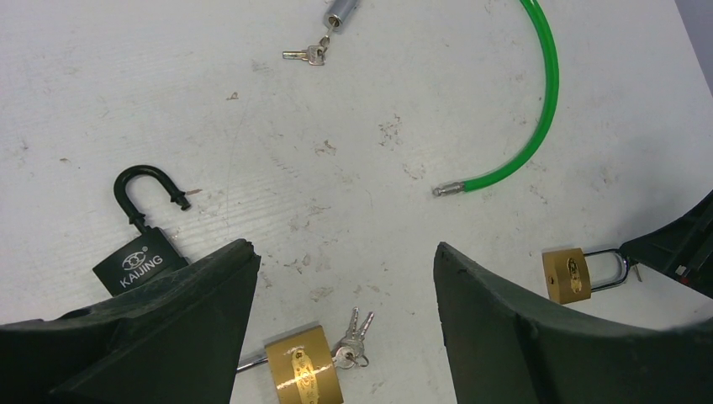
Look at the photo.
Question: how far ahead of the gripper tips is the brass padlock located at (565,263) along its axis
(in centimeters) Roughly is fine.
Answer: 12 cm along the approach axis.

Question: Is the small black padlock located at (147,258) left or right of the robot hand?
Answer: Left, that's it.

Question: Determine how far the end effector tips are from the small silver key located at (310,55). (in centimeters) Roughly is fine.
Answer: Estimated at 26 cm.

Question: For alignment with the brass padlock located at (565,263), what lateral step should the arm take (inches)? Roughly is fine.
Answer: Estimate: 9 in to the right.

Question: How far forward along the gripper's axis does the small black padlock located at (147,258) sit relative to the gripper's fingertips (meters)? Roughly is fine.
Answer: Looks like 0.06 m.

